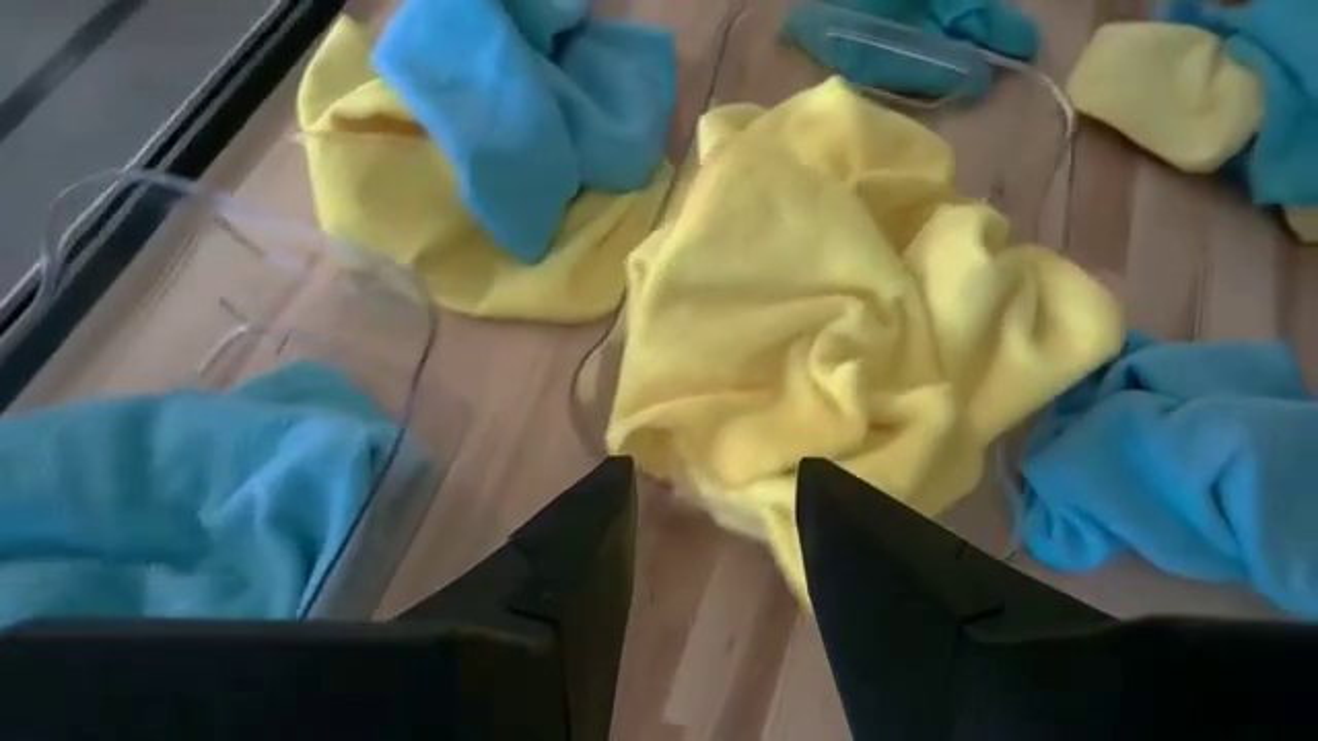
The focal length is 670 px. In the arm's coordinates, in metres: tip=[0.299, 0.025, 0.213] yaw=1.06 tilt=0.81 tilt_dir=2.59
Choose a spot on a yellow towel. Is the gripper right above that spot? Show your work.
Yellow towel: at (853, 336)
Where the gripper would land: (672, 631)
Offset right in the picture ~ 0.069 m
Offset up in the picture ~ 0.100 m
Picture right, in the arm's axes = (cos(yaw), sin(yaw)) = (cos(1.06), sin(1.06)) = (0.489, 0.872)
Picture up, in the arm's axes = (-sin(yaw), cos(yaw)) = (-0.872, 0.489)
Move = offset right * picture right + offset up * picture up = 0.069 * (0.489, 0.872) + 0.100 * (-0.872, 0.489) = (-0.053, 0.109) m
Target = tip + move = (0.299, 0.025) + (-0.053, 0.109) = (0.246, 0.134) m
Length of the move = sqrt((-0.053)**2 + 0.109**2) = 0.121 m
Lined up (within 0.02 m)? 0.121 >= 0.02, so no
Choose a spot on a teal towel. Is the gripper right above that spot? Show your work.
Teal towel: at (1168, 470)
Where the gripper would land: (672, 631)
Offset right in the picture ~ 0.221 m
Offset up in the picture ~ 0.061 m
Picture right, in the arm's axes = (cos(yaw), sin(yaw)) = (cos(1.06), sin(1.06)) = (0.489, 0.872)
Picture up, in the arm's axes = (-sin(yaw), cos(yaw)) = (-0.872, 0.489)
Move = offset right * picture right + offset up * picture up = 0.221 * (0.489, 0.872) + 0.061 * (-0.872, 0.489) = (0.055, 0.223) m
Target = tip + move = (0.299, 0.025) + (0.055, 0.223) = (0.354, 0.248) m
Length of the move = sqrt(0.055**2 + 0.223**2) = 0.230 m
Lined up (within 0.02 m)? 0.230 >= 0.02, so no
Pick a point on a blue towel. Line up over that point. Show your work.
Blue towel: at (532, 83)
Where the gripper would land: (672, 631)
Offset right in the picture ~ -0.072 m
Offset up in the picture ~ 0.252 m
Picture right, in the arm's axes = (cos(yaw), sin(yaw)) = (cos(1.06), sin(1.06)) = (0.489, 0.872)
Picture up, in the arm's axes = (-sin(yaw), cos(yaw)) = (-0.872, 0.489)
Move = offset right * picture right + offset up * picture up = -0.072 * (0.489, 0.872) + 0.252 * (-0.872, 0.489) = (-0.255, 0.060) m
Target = tip + move = (0.299, 0.025) + (-0.255, 0.060) = (0.044, 0.085) m
Length of the move = sqrt((-0.255)**2 + 0.060**2) = 0.262 m
Already lined up (within 0.02 m)? 0.262 >= 0.02, so no
